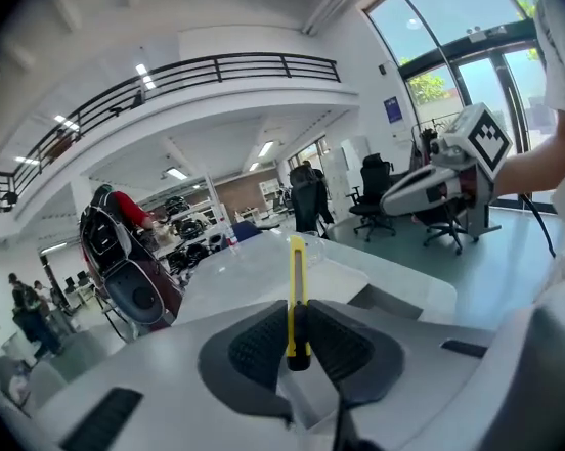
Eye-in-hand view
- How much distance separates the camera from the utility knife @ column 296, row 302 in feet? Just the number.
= 0.4
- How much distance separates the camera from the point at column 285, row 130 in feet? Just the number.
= 13.1
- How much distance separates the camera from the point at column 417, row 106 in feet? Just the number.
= 5.6
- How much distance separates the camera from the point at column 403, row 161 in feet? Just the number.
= 7.5
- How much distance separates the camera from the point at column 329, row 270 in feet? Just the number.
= 1.1
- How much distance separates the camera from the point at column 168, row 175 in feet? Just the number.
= 10.8
